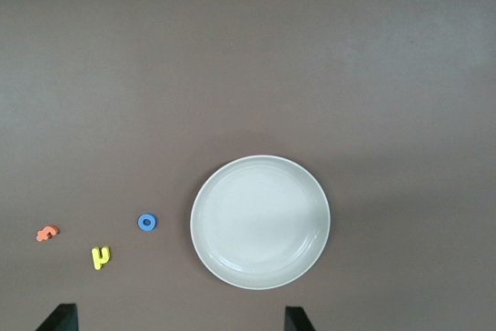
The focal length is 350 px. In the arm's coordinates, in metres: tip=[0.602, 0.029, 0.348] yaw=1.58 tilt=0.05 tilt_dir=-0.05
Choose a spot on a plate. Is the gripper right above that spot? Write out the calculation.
Plate: pixel (261, 214)
Spot straight below the gripper: (198, 188)
Error right in the image ≈ 0.091 m
Error up in the image ≈ -0.038 m
Image right, in the arm's axes = (cos(yaw), sin(yaw)) = (cos(1.58), sin(1.58)) = (-0.009, 1.000)
Image up, in the arm's axes = (-sin(yaw), cos(yaw)) = (-1.000, -0.009)
Move = error right × image right + error up × image up = 0.091 × (-0.009, 1.000) + (-0.038) × (-1.000, -0.009) = (0.037, 0.091) m
Target = tip + move = (0.602, 0.029) + (0.037, 0.091) = (0.639, 0.120) m
Distance to move = √(0.037² + 0.091²) = 0.098 m
Lined up (within 0.02 m)? 0.098 ≥ 0.02, so no
